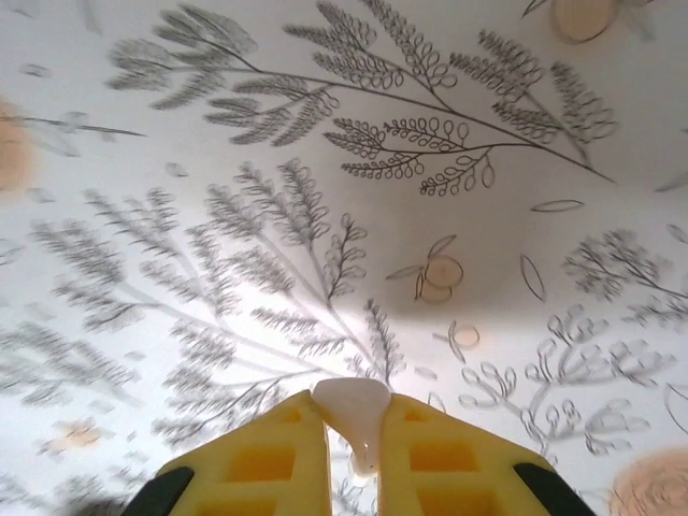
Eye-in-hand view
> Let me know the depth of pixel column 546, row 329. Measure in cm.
About 10.8 centimetres
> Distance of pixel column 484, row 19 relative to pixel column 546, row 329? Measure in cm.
About 7.5 centimetres
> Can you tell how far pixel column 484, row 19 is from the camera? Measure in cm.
About 8.1 centimetres
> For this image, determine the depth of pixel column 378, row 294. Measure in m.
About 0.108 metres
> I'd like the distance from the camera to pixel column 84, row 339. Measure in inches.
About 4.9 inches
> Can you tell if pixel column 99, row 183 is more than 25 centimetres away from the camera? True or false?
False
